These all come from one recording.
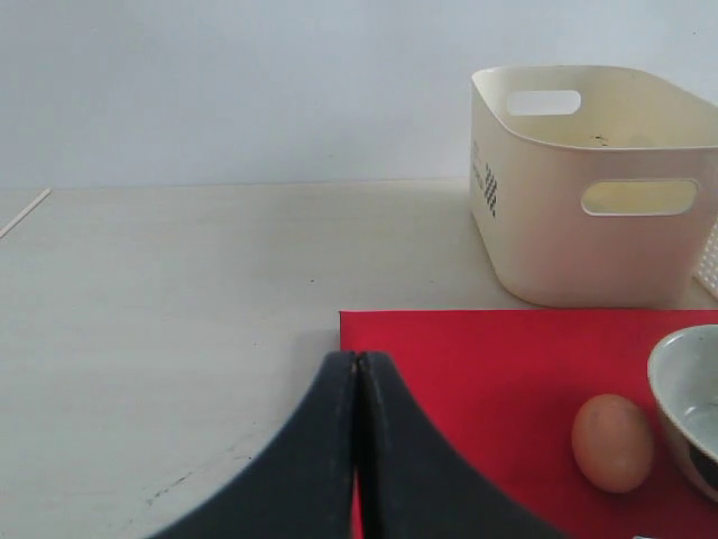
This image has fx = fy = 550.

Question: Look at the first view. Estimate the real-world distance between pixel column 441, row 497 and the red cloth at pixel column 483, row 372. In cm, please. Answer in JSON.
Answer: {"answer_cm": 33.5}

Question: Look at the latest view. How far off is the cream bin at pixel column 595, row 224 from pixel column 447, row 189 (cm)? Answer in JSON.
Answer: {"answer_cm": 28.7}

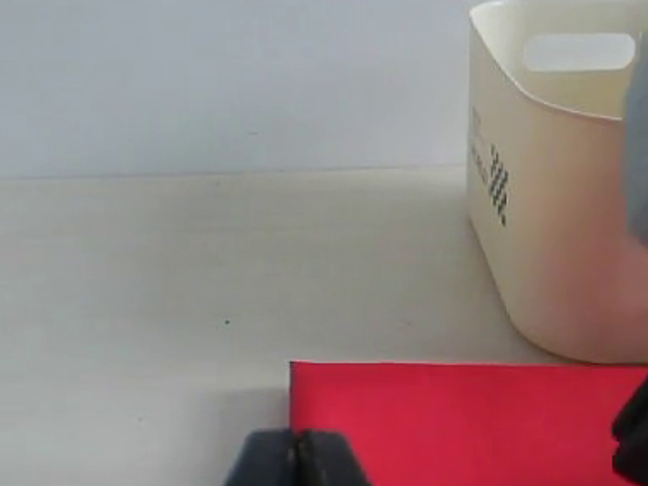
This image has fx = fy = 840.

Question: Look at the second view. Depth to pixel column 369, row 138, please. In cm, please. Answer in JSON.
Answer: {"answer_cm": 71.6}

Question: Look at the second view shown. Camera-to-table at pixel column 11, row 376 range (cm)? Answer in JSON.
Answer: {"answer_cm": 46.3}

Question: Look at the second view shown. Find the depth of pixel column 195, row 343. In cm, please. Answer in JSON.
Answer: {"answer_cm": 48.8}

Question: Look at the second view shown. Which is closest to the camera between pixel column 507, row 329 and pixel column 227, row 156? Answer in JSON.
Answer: {"answer": "pixel column 507, row 329"}

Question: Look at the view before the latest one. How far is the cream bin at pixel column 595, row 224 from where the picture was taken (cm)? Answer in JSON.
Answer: {"answer_cm": 41.6}

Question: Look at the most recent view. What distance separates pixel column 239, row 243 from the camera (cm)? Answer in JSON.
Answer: {"answer_cm": 60.3}

